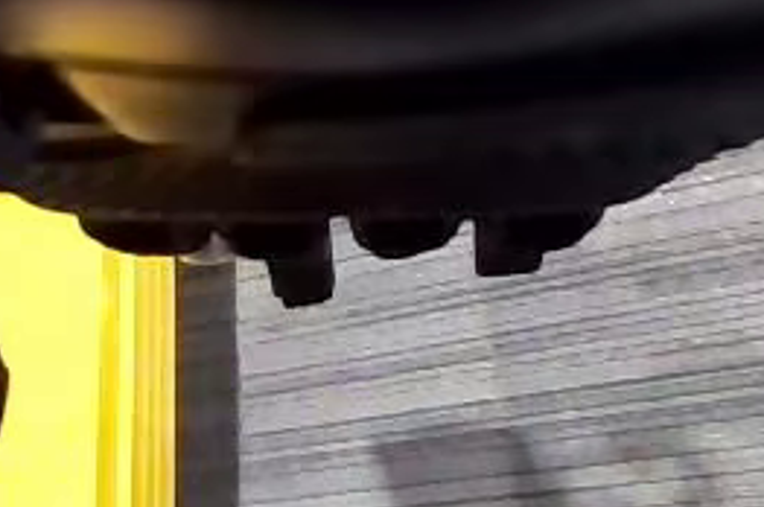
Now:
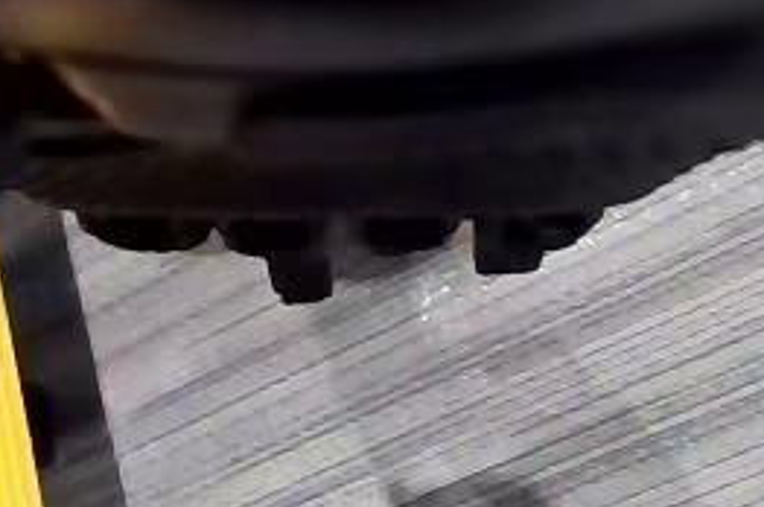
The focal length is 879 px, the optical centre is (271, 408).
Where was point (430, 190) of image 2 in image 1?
on the gripper
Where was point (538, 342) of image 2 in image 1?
[709, 267]
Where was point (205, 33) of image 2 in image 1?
on the gripper
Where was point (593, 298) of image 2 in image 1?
out of view
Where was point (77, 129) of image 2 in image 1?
on the gripper
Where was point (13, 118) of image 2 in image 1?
on the gripper
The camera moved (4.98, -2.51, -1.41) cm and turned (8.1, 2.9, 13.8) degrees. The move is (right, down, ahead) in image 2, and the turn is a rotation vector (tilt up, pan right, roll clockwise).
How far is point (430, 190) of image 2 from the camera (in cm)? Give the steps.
In image 1: it moves with the camera, so can't triangulate
Depth ≈ 7.7 cm
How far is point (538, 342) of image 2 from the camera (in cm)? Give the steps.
In image 1: (709, 267)
Lens distortion: small
Corrected for the turn = (709, 267) rotated by (-8.1, -2.9, -13.8) degrees = (618, 302)
Parallax in x = 618 - 538 = 80 px
Pixels from centre = 618 - 271 = 347 px
Depth = (focal length * move right - pixels from centre * move ahead) / parallax = (879 * 4.98 - 347 * (-1.41)) / 80 = (4377.42 - (-489.27)) / 80 = 4866.69 / 80 = 60.8 cm
